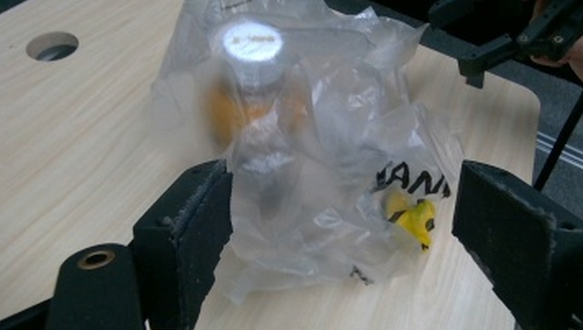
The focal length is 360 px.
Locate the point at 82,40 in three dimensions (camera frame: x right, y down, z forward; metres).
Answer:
(-0.231, -0.139, 0.406)

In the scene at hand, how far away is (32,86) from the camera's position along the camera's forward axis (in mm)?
364

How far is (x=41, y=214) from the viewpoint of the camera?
293mm

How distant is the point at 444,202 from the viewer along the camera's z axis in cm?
32.7

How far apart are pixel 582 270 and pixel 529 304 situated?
0.48 inches

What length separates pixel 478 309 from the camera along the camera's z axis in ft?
0.907

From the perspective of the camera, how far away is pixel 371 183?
0.290 meters

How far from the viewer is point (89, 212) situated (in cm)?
29.7

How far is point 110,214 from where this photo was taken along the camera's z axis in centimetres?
29.8

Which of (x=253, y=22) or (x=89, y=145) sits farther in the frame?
(x=89, y=145)

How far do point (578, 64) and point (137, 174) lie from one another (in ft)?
1.348

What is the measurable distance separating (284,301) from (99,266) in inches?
8.71

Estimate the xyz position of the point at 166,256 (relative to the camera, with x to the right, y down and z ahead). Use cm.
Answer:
(-2.3, 1.7, 6.9)

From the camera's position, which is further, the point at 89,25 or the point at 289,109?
the point at 89,25

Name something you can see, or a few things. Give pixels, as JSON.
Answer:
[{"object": "bag", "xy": [317, 128]}]

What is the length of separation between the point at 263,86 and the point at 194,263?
0.396ft

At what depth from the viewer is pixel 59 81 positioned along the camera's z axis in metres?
0.370

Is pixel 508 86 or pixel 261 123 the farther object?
pixel 508 86
